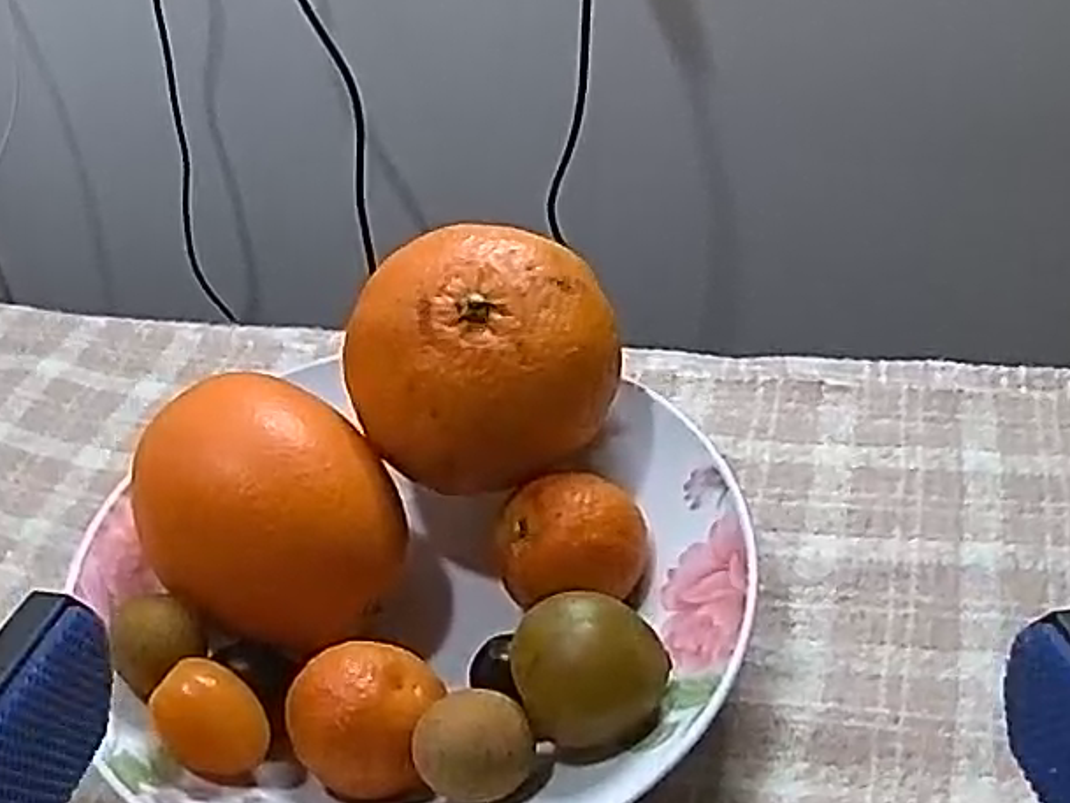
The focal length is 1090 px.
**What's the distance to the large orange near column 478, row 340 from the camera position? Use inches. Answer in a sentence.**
The large orange near column 478, row 340 has a depth from the camera of 10.3 inches.

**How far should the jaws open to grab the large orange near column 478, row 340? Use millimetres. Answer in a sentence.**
The physical width of the large orange near column 478, row 340 comes out to 69 millimetres.

